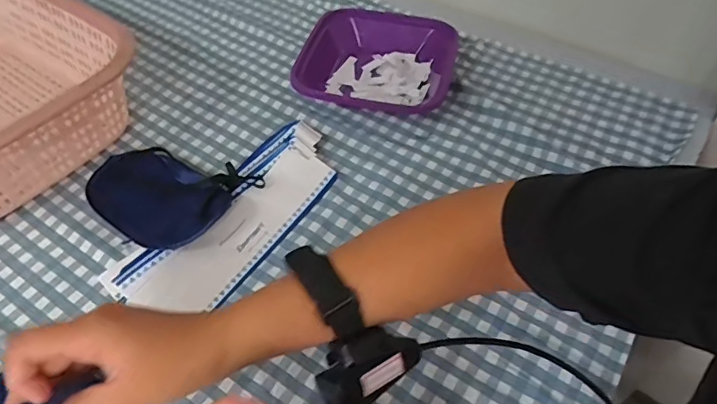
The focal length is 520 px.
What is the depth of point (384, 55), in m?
0.629
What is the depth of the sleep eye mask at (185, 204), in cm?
52.0
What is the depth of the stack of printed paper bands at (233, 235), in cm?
51.1
